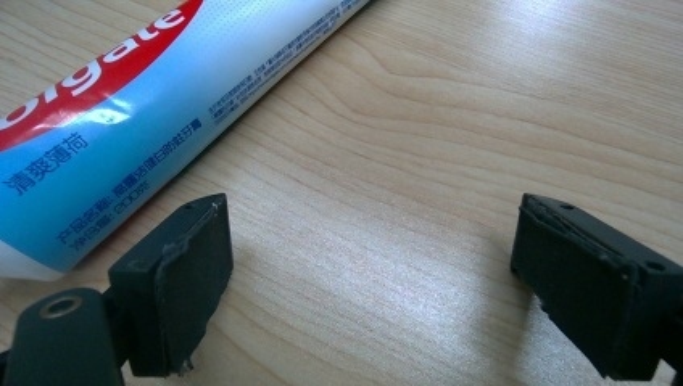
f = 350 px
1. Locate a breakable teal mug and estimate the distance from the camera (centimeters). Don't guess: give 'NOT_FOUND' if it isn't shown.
NOT_FOUND
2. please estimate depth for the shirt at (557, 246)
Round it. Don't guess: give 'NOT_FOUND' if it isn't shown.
NOT_FOUND
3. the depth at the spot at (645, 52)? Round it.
about 14 cm
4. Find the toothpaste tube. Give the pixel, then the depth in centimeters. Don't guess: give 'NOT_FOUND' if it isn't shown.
(121, 135), 9 cm
